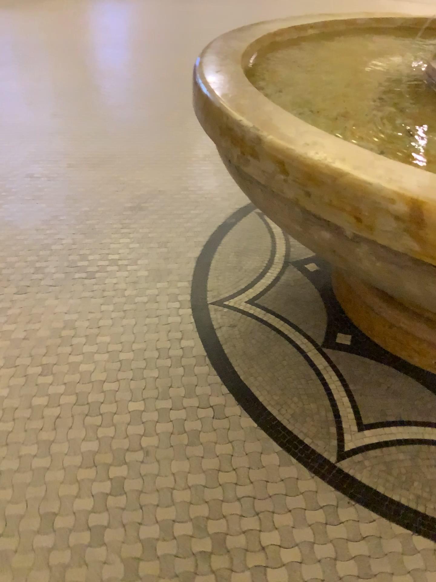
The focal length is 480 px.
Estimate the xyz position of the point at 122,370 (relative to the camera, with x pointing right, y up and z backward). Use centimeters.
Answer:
(-29, -27, -149)

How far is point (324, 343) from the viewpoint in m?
1.61

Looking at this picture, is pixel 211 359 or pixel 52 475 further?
pixel 211 359

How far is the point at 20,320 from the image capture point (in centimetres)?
165

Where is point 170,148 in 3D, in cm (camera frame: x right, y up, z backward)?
(-28, 81, -284)

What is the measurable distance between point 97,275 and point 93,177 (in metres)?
0.85

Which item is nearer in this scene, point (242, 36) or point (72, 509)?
point (72, 509)

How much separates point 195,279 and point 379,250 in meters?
1.05

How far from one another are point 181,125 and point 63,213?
4.13 ft

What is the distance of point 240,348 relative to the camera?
62.3 inches

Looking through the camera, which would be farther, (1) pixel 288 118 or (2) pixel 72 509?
(2) pixel 72 509

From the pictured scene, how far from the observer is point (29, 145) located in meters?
2.79

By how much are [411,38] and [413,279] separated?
5.31 feet

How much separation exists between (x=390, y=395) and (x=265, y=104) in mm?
927

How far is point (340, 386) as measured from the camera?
1470 mm

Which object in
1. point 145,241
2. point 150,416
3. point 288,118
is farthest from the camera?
point 145,241

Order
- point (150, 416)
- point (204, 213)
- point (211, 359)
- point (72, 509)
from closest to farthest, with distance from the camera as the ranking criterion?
point (72, 509) → point (150, 416) → point (211, 359) → point (204, 213)

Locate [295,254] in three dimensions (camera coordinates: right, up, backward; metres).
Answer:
(0.33, 0.13, -2.02)

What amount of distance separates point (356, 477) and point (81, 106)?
9.89ft

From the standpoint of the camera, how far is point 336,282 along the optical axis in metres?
1.81

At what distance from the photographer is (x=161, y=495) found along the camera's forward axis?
1.18m

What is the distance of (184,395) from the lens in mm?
1426

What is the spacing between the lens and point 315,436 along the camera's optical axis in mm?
1324
